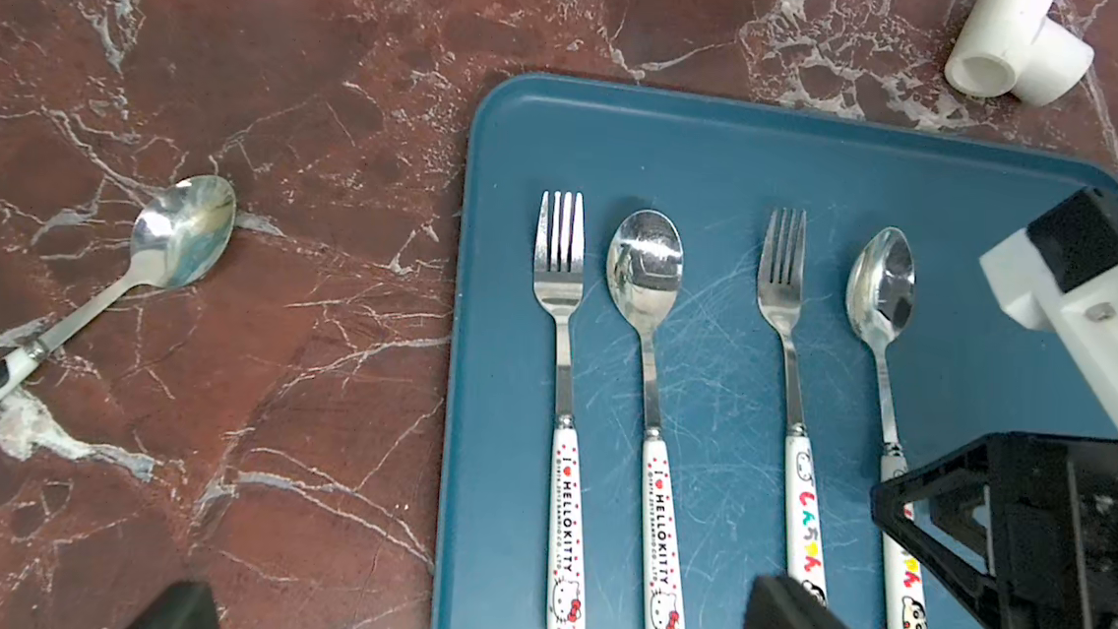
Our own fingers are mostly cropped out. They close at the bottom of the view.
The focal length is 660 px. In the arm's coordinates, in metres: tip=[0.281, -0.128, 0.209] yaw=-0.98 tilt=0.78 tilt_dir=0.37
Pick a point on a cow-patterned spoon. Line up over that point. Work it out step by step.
Cow-patterned spoon: pixel (2, 380)
Spot straight below the gripper: (383, 496)
Error right in the picture ≈ -0.150 m
Error up in the picture ≈ 0.043 m
Picture right, in the arm's axes = (cos(yaw), sin(yaw)) = (cos(-0.98), sin(-0.98)) = (0.557, -0.830)
Picture up, in the arm's axes = (-sin(yaw), cos(yaw)) = (0.830, 0.557)
Move = error right × picture right + error up × picture up = -0.150 × (0.557, -0.830) + 0.043 × (0.830, 0.557) = (-0.048, 0.148) m
Target = tip + move = (0.281, -0.128) + (-0.048, 0.148) = (0.233, 0.020) m
Length of the move = √((-0.048)² + 0.148²) = 0.156 m
Lined up before moving (within 0.02 m)? 0.156 ≥ 0.02, so no
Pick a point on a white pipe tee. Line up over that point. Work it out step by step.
White pipe tee: pixel (1015, 38)
Spot straight below the gripper: (383, 496)
Error right in the picture ≈ 0.326 m
Error up in the picture ≈ 0.213 m
Picture right, in the arm's axes = (cos(yaw), sin(yaw)) = (cos(-0.98), sin(-0.98)) = (0.557, -0.830)
Picture up, in the arm's axes = (-sin(yaw), cos(yaw)) = (0.830, 0.557)
Move = error right × picture right + error up × picture up = 0.326 × (0.557, -0.830) + 0.213 × (0.830, 0.557) = (0.358, -0.152) m
Target = tip + move = (0.281, -0.128) + (0.358, -0.152) = (0.639, -0.280) m
Length of the move = √(0.358² + (-0.152)²) = 0.389 m
Lined up before moving (within 0.02 m)? 0.389 ≥ 0.02, so no
